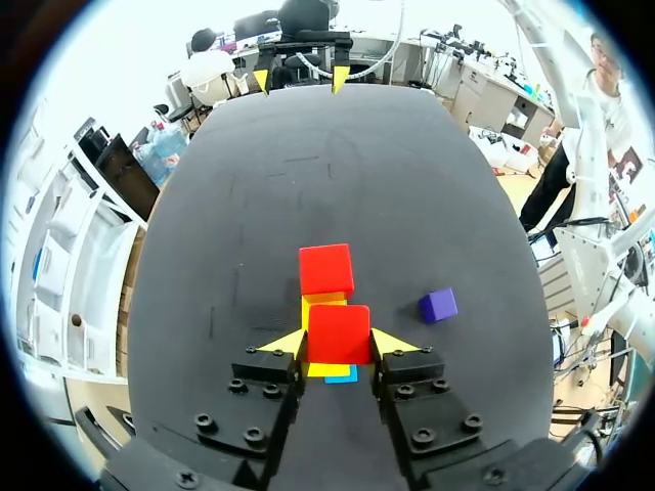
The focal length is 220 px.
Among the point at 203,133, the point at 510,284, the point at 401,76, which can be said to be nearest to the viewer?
the point at 510,284

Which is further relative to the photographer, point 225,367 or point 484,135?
point 484,135

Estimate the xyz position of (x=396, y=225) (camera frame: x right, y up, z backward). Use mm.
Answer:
(79, 33, -282)

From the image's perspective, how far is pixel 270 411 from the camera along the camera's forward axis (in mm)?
51

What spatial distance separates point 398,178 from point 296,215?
0.559 ft

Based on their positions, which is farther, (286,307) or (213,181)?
(213,181)

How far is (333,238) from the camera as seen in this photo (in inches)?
10.73

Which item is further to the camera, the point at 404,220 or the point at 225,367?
the point at 404,220

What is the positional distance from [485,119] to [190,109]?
2.712 m

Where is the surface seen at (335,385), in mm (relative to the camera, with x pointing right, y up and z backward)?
(-3, -142, -196)

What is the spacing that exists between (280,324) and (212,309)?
0.093m

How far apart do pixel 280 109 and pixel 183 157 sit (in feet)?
0.853

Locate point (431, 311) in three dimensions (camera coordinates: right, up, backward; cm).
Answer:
(9.9, -6.5, -20.7)

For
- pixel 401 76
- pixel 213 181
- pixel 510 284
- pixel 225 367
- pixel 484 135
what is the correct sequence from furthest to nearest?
pixel 401 76 → pixel 484 135 → pixel 213 181 → pixel 510 284 → pixel 225 367

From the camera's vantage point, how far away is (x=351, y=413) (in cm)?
18.0

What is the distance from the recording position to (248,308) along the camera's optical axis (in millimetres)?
232

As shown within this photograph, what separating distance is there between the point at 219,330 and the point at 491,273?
14.47 inches

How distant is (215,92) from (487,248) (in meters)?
2.091

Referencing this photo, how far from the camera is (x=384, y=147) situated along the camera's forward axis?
0.356 metres

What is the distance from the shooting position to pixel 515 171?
57.68 inches

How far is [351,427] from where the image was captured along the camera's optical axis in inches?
6.80

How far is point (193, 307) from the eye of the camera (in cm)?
22.9

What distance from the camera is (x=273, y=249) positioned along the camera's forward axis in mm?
266
